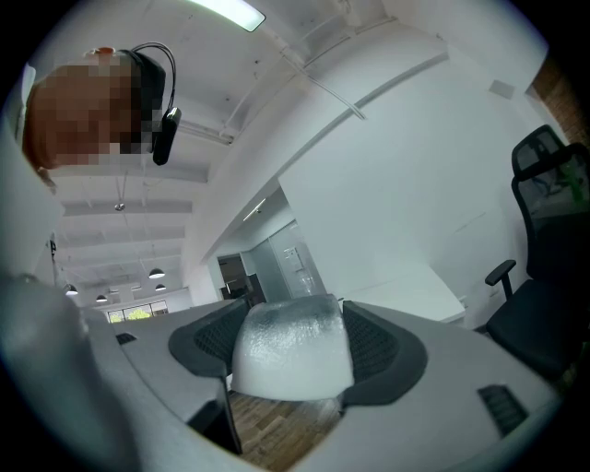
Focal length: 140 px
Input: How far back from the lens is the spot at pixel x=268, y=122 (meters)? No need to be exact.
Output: Somewhere near 1.5 m.
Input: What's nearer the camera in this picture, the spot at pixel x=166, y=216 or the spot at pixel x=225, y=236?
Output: Going with the spot at pixel x=225, y=236.
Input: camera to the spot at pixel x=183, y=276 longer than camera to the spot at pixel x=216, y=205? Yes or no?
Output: Yes.
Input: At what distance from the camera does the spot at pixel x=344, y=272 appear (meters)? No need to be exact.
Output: Approximately 1.2 m.
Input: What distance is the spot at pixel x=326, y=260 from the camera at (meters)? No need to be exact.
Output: Close to 1.3 m.
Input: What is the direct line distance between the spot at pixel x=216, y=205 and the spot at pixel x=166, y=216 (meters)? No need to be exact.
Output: Around 2.5 m.
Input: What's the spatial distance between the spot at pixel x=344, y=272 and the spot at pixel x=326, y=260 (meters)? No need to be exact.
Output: approx 0.2 m
